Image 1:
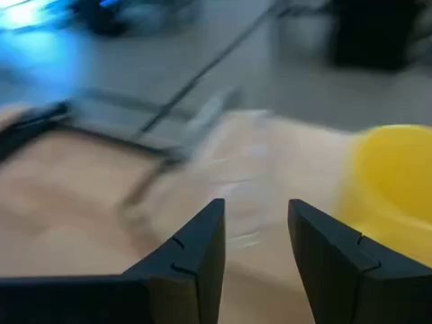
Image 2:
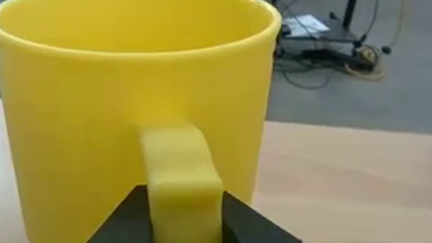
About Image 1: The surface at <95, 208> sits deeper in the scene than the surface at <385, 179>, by 28 cm.
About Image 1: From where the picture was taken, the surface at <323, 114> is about 196 cm away.
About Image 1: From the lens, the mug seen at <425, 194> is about 19 cm away.
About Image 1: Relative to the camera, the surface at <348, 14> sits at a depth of 208 cm.
